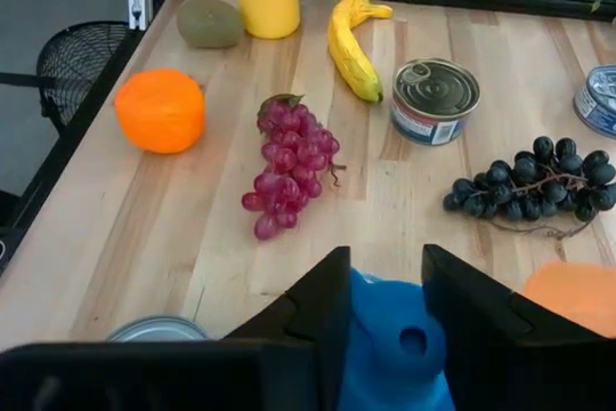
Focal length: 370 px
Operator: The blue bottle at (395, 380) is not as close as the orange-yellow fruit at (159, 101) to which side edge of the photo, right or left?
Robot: left
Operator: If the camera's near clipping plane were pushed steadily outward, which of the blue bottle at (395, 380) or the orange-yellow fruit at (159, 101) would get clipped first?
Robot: the blue bottle
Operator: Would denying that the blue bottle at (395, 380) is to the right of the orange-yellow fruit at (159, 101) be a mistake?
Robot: yes
